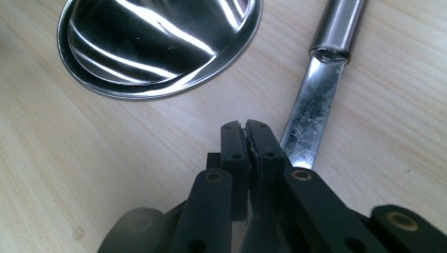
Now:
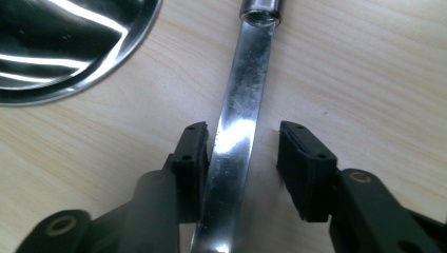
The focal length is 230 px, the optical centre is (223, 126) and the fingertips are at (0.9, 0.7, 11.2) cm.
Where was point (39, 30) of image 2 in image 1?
[151, 39]
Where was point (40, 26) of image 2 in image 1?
[152, 37]
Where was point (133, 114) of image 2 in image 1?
[210, 126]
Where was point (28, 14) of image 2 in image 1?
[144, 27]
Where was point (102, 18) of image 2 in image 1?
[198, 42]
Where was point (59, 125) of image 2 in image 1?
[143, 122]
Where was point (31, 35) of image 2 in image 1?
[143, 42]
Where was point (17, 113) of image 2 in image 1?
[112, 103]
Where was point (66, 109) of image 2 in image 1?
[153, 109]
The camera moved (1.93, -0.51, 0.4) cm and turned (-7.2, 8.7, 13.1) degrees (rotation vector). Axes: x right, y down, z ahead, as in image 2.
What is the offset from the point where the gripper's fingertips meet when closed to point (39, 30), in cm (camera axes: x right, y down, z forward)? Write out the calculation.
Match in image 1: (151, 39)
Lens distortion: small
Without the rotation = (151, 39) rotated by (7.2, -8.7, -13.1) degrees = (81, 22)
Shift in x = 81 − 39 = 42 px
Pixels from centre = 81 − 223 = -142 px
Depth = (focal length × move right − pixels from centre × move ahead) / shift = (230 × 1.93 − (-142) × 0.4) / 42 = (443.9 − (-56.8)) / 42 = 500.7 / 42 = 11.9 cm
Right of the camera = (x − centre x) × depth / focal length = (39 − 223) × 11.9 / 230 = -9.5 cm
Down from the camera = (y − centre y) × depth / focal length = (30 − 126) × 11.9 / 230 = -5.0 cm
Offset = (right, down, depth) − fingertips = (-9.5, -5.0, 11.9) − (0.9, 0.7, 11.2) = (-10.4, -5.7, 0.7) cm
Between the fingers? no
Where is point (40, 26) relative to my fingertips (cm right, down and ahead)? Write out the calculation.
Match in image 1: (152, 37)
Lens distortion: small
Without the rotation = (152, 37) rotated by (7.2, -8.7, -13.1) degrees = (81, 20)
Shift in x = 81 − 40 = 41 px
Pixels from centre = 81 − 223 = -142 px
Depth = (focal length × move right − pixels from centre × move ahead) / shift = (230 × 1.93 − (-142) × 0.4) / 41 = (443.9 − (-56.8)) / 41 = 500.7 / 41 = 12.2 cm
Right of the camera = (x − centre x) × depth / focal length = (40 − 223) × 12.2 / 230 = -9.7 cm
Down from the camera = (y − centre y) × depth / focal length = (26 − 126) × 12.2 / 230 = -5.3 cm
Offset = (right, down, depth) − fingertips = (-9.7, -5.3, 12.2) − (0.9, 0.7, 11.2) = (-10.6, -6.0, 1.0) cm
Between the fingers? no
